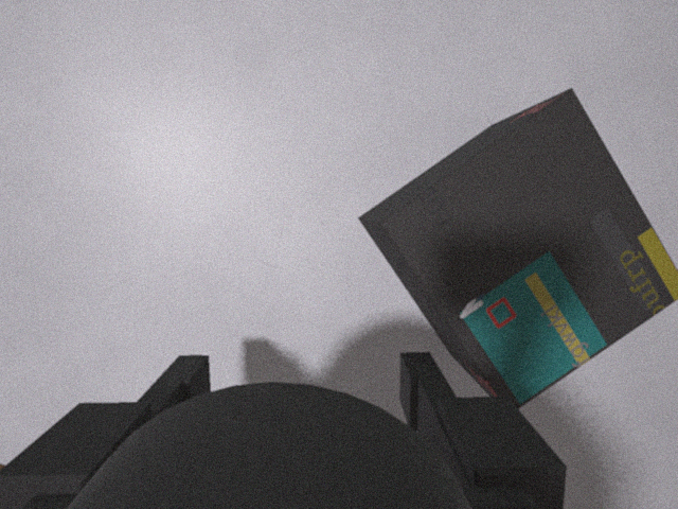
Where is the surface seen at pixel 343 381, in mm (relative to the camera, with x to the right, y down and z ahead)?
(2, 60, 205)

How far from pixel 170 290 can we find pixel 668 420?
253 mm

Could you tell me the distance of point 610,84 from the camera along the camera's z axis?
7.79 inches

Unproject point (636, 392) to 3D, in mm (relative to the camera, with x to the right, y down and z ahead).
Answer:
(148, 69, 215)

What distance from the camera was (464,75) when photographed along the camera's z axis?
0.193m

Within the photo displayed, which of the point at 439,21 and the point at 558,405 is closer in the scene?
the point at 439,21

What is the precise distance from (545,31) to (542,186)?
3.94 inches

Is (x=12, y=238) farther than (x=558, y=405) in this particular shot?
No

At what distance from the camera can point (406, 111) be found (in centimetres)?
19.3

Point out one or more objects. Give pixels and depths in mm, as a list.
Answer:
- box (525, 249): 139 mm

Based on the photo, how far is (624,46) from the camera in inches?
7.73

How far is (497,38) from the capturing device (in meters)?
0.192

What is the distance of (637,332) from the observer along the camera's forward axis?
0.212 metres

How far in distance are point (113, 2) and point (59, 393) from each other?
0.173m

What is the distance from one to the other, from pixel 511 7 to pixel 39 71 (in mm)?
205

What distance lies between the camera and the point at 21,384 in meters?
0.196

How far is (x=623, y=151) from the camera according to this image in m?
0.201
